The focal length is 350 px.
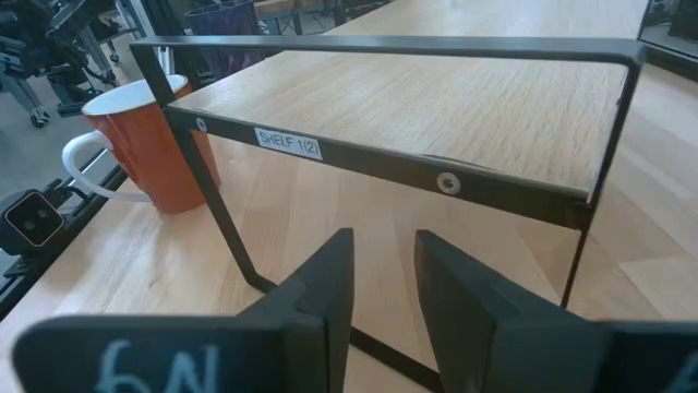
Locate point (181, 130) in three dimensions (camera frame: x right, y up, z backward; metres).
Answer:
(-0.094, 0.037, -0.198)

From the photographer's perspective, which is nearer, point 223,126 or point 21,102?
point 223,126

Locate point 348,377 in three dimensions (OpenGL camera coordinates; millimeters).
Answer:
(0, -105, -205)

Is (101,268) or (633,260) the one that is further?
(101,268)

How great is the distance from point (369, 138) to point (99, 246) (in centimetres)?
34.7

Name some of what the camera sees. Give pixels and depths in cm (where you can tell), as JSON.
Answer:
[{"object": "small white sticker", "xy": [290, 142], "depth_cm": 14.8}, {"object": "shelf", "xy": [437, 104]}]

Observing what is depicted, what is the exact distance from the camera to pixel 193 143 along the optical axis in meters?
0.20

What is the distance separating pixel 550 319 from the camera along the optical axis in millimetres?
61

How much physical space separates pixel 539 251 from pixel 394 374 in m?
0.14

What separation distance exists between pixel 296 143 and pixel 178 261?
0.23 m

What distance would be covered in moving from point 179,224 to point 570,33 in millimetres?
360

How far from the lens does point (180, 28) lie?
2.136 ft

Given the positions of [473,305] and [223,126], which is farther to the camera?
[223,126]

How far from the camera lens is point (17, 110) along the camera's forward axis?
3.62m

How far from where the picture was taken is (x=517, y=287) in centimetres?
7.3

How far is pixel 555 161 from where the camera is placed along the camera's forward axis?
4.04 inches

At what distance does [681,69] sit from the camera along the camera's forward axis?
1.425 feet

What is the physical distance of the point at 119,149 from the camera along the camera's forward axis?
321 mm
